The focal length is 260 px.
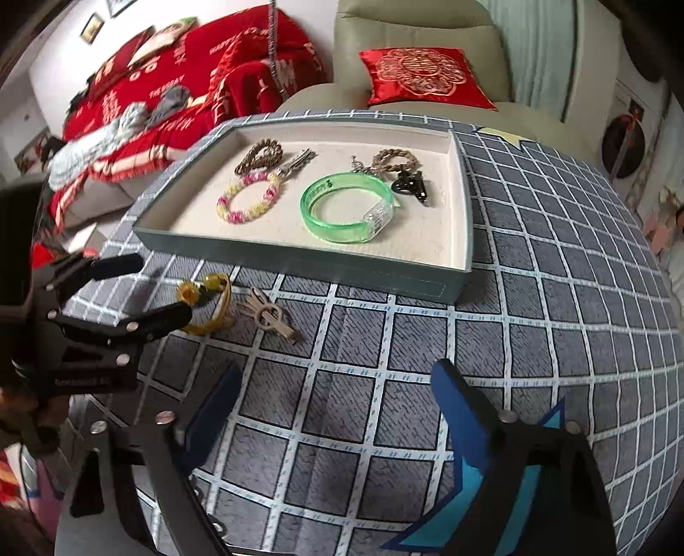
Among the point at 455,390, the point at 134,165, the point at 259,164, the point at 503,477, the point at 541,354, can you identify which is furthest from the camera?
the point at 134,165

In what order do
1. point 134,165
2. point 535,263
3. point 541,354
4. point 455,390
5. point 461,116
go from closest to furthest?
1. point 455,390
2. point 541,354
3. point 535,263
4. point 461,116
5. point 134,165

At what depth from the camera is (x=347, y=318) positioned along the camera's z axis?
6.34 inches

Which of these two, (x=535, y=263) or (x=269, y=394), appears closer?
(x=269, y=394)

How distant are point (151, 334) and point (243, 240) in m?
0.083

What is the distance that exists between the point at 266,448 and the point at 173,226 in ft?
0.766

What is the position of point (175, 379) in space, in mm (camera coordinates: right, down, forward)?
(-108, 59, 149)

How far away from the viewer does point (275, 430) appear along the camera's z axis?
12.8cm

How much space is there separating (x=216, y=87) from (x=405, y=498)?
124.6 centimetres

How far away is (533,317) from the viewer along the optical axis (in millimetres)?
144

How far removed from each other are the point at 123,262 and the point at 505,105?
1108 millimetres

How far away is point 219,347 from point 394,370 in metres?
0.111

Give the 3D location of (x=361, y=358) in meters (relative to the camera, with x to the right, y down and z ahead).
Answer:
(0.015, 0.038, 0.146)

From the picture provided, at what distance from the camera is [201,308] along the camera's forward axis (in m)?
0.178

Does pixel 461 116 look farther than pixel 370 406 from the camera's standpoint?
Yes

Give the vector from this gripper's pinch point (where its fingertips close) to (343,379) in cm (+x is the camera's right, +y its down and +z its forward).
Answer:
(0.3, 1.2, 1.1)

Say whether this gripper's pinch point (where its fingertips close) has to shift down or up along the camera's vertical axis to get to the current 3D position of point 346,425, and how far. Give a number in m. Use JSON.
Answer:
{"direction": "down", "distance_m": 0.034}

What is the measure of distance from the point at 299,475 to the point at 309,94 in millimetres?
852

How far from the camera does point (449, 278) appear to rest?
0.440 feet

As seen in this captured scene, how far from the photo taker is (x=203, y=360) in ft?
0.508

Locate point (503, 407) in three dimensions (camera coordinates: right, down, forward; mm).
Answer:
(97, 66, 118)

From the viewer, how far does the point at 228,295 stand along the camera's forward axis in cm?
17.5

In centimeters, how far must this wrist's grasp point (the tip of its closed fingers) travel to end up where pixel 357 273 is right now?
5.6

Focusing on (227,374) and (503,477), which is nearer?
(503,477)

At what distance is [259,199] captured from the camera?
23.3 centimetres

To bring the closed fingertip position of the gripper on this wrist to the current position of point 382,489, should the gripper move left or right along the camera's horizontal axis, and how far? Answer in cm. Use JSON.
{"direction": "right", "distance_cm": 2.3}

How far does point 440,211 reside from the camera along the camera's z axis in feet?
0.666
